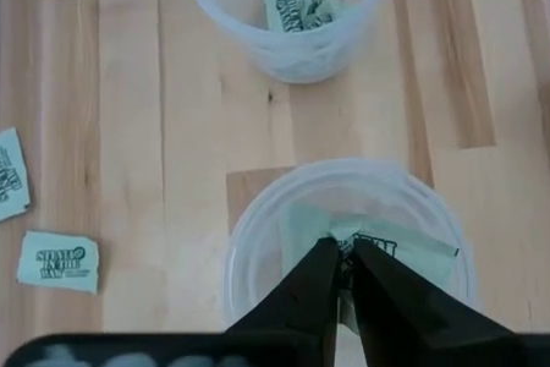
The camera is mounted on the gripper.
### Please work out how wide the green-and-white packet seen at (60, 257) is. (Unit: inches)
about 1.4 inches

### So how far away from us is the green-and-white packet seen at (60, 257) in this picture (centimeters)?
about 26.1 centimeters

